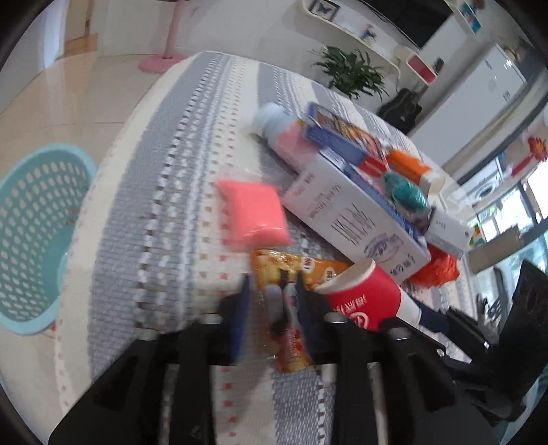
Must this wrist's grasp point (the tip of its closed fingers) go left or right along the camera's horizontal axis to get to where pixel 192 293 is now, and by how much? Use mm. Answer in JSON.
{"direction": "left", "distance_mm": 52}

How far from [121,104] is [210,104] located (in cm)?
86.8

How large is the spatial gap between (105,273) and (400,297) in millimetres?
196

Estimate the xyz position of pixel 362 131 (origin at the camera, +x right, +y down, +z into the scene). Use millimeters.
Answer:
(93, -100, 192)

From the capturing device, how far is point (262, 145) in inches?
8.48

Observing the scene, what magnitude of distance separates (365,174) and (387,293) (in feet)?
0.368

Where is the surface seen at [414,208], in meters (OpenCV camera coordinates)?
(0.135, -0.017, 0.169)

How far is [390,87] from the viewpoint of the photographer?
1.424 m

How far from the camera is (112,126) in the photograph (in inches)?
23.39

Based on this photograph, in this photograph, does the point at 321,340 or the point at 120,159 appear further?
the point at 120,159

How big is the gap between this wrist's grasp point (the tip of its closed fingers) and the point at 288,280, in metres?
0.011

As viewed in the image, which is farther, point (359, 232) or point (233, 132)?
point (233, 132)

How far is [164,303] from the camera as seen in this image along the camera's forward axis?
0.367ft

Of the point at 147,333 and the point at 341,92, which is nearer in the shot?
the point at 147,333

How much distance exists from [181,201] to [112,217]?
0.056m

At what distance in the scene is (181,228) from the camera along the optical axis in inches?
5.51

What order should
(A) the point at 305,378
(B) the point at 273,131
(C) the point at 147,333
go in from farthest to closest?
(B) the point at 273,131, (A) the point at 305,378, (C) the point at 147,333

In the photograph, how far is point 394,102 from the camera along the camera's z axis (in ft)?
4.956

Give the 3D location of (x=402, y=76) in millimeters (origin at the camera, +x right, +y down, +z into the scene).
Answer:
(1188, -1385, 1290)

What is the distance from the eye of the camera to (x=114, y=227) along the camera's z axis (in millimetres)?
118

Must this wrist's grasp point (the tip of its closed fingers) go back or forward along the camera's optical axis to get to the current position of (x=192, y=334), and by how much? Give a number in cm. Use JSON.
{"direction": "back", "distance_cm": 6.5}

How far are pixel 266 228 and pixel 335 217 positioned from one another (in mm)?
56

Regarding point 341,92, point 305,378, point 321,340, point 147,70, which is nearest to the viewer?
point 321,340

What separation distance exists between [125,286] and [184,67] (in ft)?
1.094

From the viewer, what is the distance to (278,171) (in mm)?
206

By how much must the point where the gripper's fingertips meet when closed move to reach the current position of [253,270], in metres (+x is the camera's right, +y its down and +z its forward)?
(-0.014, -0.005, 0.014)

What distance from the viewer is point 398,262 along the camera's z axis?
152 mm
